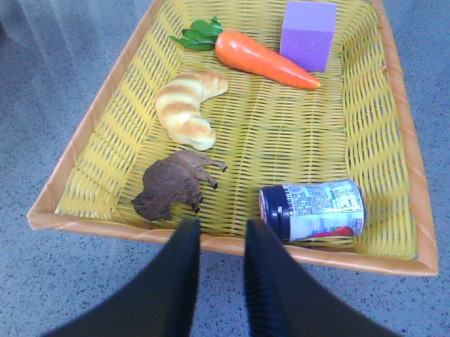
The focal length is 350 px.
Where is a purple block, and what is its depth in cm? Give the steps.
Location: (310, 21)
Endpoints: (282, 32), (332, 38)
Apparent span = √((332 - 282)² + (38 - 32)²) = 50 px
Physical span ≈ 5.8 cm
Depth = focal length · physical span / apparent span = 350 · 5.8 / 50 = 40.6 cm
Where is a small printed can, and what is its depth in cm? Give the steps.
Location: (300, 212)
Endpoints: (309, 185), (315, 237)
Apparent span = √((315 - 309)² + (237 - 185)²) = 52 px
Physical span ≈ 4.2 cm
Depth = focal length · physical span / apparent span = 350 · 4.2 / 52 = 28.3 cm
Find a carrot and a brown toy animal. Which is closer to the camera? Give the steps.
Carrot: at (238, 50), depth ≈ 42.9 cm
Brown toy animal: at (171, 179), depth ≈ 31.1 cm
Comparison: 31.1 < 42.9
Closer to the camera: brown toy animal
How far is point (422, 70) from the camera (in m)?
0.459
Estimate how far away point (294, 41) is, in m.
0.417
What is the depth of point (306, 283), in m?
0.076
